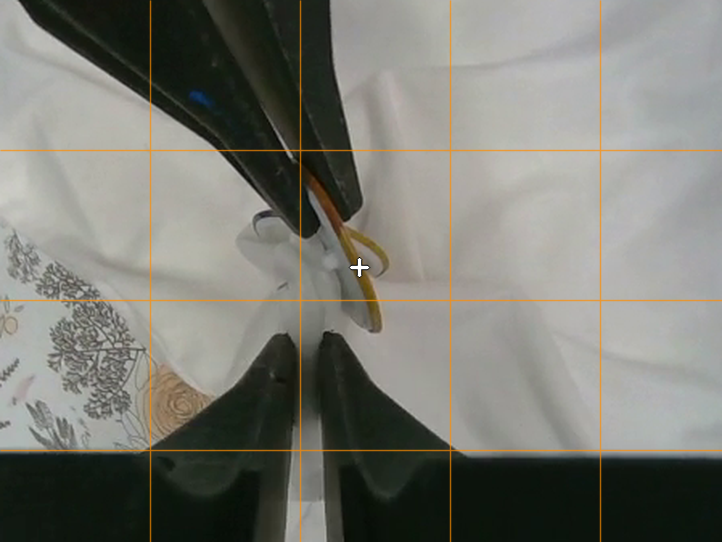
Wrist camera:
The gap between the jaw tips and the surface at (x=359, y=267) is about 0.026 metres.
